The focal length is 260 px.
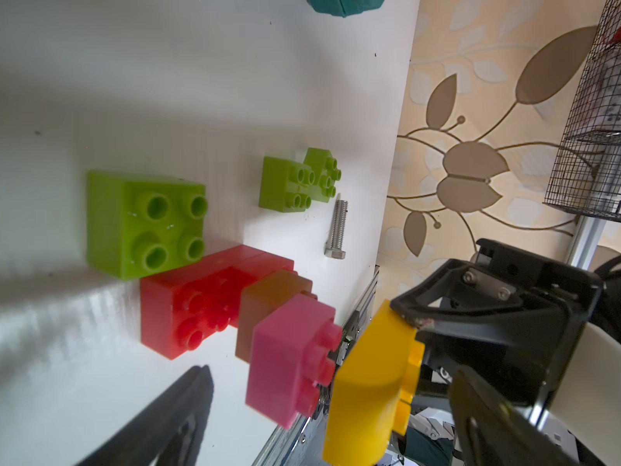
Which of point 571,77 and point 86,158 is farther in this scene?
point 571,77

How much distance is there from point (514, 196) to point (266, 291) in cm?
64.1

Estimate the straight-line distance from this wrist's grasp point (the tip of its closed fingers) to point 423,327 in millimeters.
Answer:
51

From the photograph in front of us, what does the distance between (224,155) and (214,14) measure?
0.057 m

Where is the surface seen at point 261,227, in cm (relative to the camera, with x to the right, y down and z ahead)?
(-3.3, -0.3, 18.2)

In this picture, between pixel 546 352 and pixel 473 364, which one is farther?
pixel 473 364

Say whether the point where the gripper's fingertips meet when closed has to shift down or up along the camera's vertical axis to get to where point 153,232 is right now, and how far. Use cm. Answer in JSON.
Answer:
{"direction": "up", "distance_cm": 5.0}

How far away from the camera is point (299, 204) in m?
0.175

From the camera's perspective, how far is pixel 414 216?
64.9 centimetres

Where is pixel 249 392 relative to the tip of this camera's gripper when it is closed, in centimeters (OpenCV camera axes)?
(-3.0, 0.3, 0.1)

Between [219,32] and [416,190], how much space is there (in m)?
0.599

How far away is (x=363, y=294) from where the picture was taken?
1.855 ft

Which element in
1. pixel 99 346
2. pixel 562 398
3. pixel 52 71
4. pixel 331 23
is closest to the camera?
pixel 52 71

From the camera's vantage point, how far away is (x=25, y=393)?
0.089 meters

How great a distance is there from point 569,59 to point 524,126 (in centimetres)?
12.4

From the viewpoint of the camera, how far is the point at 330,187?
0.727 ft

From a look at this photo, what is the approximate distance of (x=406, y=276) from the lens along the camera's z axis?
0.689m

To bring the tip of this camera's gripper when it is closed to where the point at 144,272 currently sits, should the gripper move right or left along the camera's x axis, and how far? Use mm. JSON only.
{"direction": "left", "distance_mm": 65}

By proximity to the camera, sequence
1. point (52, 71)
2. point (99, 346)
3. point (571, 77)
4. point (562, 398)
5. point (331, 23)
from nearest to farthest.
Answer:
point (52, 71)
point (99, 346)
point (562, 398)
point (331, 23)
point (571, 77)

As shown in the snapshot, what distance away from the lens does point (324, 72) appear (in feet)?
0.704

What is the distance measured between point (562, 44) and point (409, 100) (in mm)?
288

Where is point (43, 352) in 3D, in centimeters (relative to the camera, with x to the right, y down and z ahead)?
(-8.5, 3.6, 9.1)

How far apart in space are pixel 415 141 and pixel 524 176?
242 mm

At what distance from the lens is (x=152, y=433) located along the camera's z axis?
0.227 feet

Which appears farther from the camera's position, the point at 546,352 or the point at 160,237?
the point at 546,352

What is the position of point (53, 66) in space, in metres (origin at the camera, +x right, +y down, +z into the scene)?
(-0.071, -0.043, 0.079)

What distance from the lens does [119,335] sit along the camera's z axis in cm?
11.2
